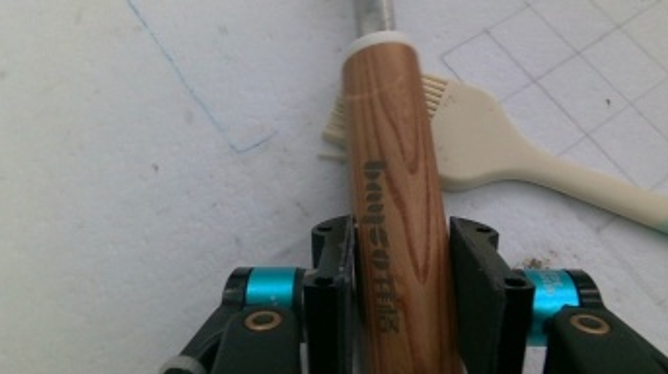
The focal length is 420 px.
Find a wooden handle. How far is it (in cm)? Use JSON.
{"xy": [413, 361], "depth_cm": 7.8}
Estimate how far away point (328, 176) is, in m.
0.120
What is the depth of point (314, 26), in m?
0.137
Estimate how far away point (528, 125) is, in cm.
12.7
